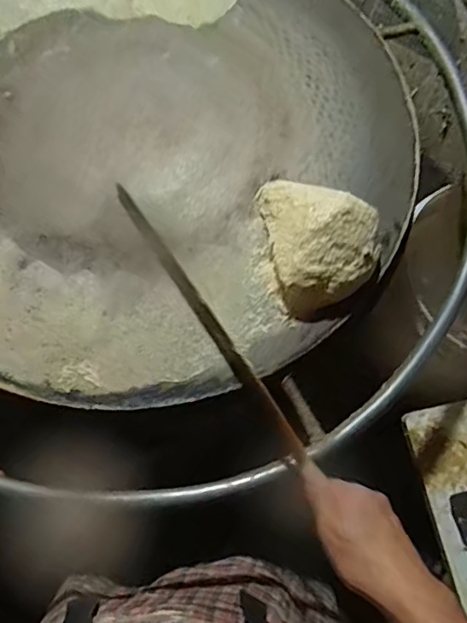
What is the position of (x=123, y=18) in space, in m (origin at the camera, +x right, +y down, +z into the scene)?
(-0.139, -0.367, 0.681)

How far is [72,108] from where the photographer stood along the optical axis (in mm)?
622

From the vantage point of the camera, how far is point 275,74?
647 millimetres

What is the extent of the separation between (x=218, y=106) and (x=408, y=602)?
0.53 metres

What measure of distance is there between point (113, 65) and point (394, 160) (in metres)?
0.35

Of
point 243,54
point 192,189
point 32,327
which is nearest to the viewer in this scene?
point 32,327

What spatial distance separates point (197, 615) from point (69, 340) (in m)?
0.28

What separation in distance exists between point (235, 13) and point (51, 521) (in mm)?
754

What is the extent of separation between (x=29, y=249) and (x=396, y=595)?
0.46 meters

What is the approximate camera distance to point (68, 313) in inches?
21.36

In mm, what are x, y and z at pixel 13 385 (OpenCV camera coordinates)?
(-217, 73, 518)

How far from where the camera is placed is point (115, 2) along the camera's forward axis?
0.69 m

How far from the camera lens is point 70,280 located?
556 millimetres

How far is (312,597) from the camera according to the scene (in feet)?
2.27

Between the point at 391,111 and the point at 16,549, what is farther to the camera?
the point at 16,549

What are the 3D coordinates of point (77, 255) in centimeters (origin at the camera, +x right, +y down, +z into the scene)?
(-16.5, -5.9, 56.3)

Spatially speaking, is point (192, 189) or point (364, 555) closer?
point (364, 555)

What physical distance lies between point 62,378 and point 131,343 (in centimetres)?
7.5

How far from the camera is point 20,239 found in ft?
1.85

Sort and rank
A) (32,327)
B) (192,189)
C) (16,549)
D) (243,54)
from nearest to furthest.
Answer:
(32,327)
(192,189)
(243,54)
(16,549)

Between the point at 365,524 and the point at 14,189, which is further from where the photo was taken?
the point at 14,189

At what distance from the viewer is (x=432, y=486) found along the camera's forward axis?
0.67 meters

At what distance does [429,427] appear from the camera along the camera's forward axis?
2.264ft
